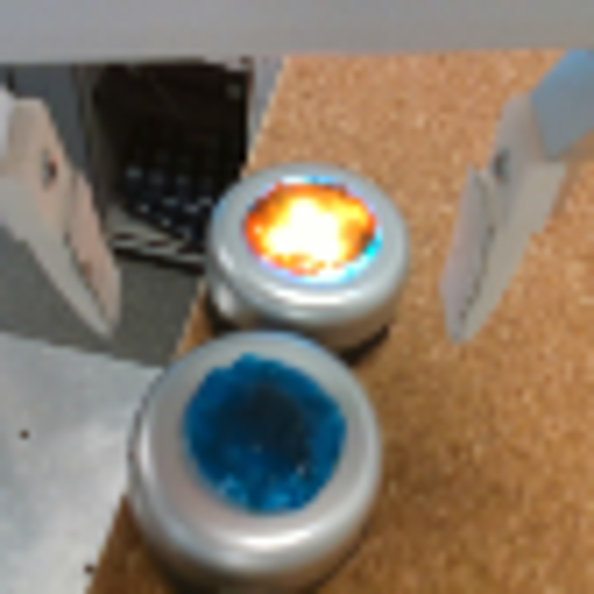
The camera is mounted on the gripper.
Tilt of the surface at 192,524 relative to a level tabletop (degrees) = 28
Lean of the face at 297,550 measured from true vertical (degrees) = 53
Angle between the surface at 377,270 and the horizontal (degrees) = 21
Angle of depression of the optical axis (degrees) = 53
